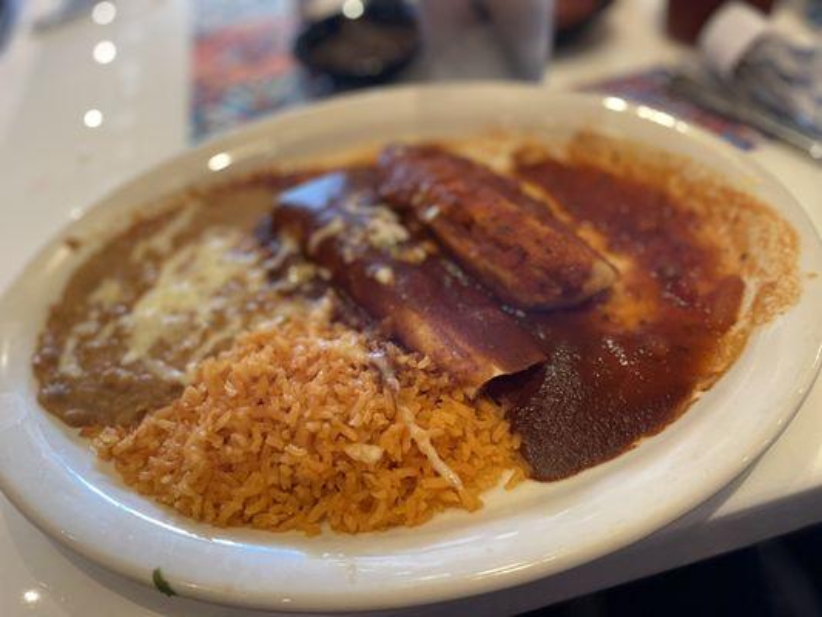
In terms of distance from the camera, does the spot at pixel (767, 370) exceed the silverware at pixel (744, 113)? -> No.
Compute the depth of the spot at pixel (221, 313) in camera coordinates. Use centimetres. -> 65.9 centimetres.
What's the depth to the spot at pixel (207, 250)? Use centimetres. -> 70.9 centimetres.
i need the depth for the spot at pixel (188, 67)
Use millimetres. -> 901 millimetres.
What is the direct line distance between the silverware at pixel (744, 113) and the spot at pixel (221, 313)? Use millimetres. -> 361 millimetres.
